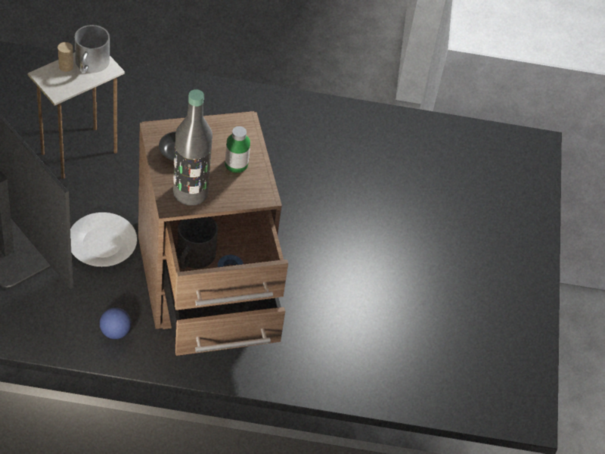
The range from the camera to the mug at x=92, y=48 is 332 centimeters.
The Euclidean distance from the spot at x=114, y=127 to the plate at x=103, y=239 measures 30 centimeters.
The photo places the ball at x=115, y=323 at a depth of 321 centimeters.
